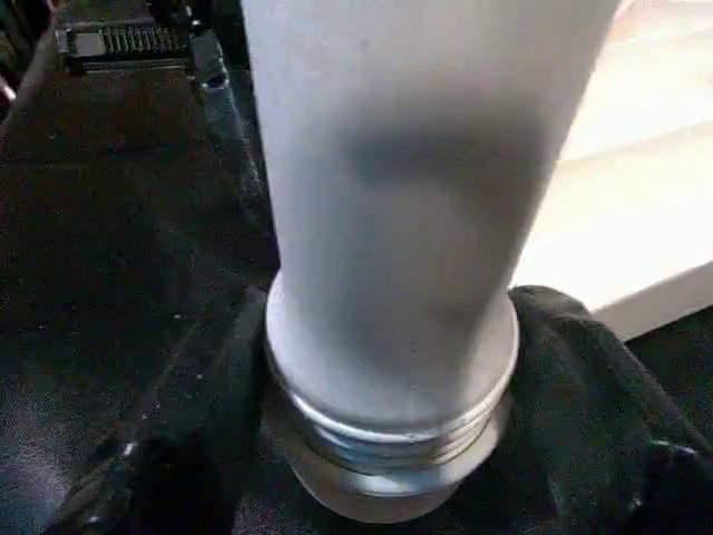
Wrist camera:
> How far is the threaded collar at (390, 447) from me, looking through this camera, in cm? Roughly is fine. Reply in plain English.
The depth of the threaded collar at (390, 447) is 7 centimetres.
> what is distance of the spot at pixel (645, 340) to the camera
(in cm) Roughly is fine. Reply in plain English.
The spot at pixel (645, 340) lies at roughly 14 centimetres from the camera.
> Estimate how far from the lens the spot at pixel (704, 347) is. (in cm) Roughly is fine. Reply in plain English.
From where the picture was taken, the spot at pixel (704, 347) is about 14 centimetres away.
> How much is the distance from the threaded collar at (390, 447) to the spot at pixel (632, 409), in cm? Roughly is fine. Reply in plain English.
The threaded collar at (390, 447) and the spot at pixel (632, 409) are 4 centimetres apart.
